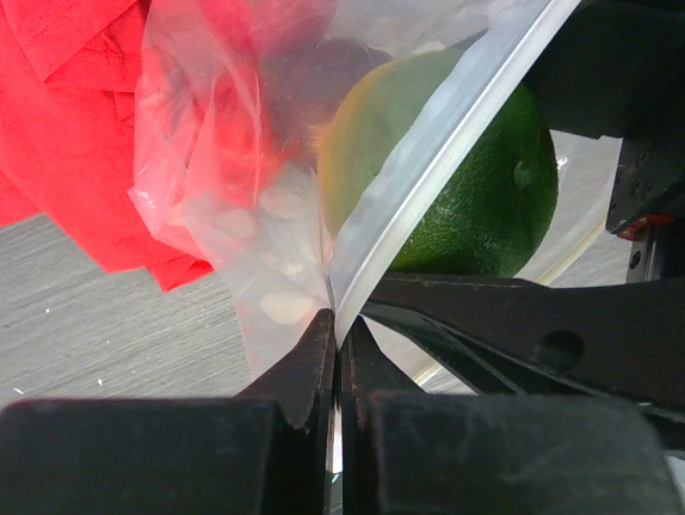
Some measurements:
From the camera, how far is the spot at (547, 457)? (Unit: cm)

3.2

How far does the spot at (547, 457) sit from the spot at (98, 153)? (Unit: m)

0.313

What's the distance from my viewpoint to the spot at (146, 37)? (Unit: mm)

269

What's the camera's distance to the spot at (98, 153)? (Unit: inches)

11.3

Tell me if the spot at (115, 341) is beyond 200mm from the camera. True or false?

True

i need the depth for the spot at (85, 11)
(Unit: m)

0.258

